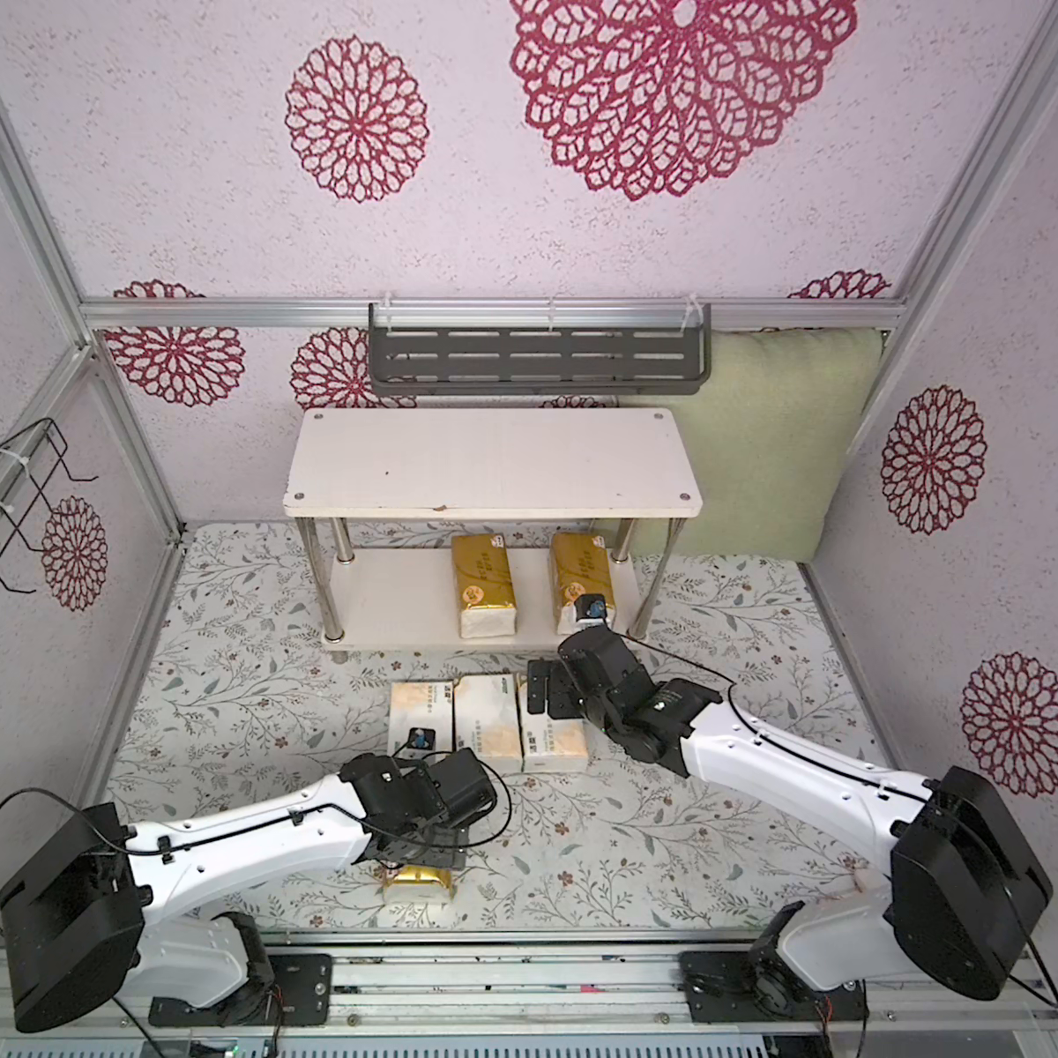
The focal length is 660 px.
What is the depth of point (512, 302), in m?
0.949
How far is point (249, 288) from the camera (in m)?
0.945
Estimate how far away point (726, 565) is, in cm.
118.6
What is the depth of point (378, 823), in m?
0.538
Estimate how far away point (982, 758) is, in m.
0.848
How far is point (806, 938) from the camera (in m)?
0.613
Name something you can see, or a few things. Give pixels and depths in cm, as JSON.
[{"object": "green fabric cushion", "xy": [771, 433], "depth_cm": 99.9}]
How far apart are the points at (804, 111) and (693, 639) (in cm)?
71.9
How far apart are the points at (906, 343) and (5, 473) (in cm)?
123.5
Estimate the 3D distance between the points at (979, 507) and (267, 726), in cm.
102.2
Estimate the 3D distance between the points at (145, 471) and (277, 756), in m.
0.572
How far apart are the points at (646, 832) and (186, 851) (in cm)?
62.5
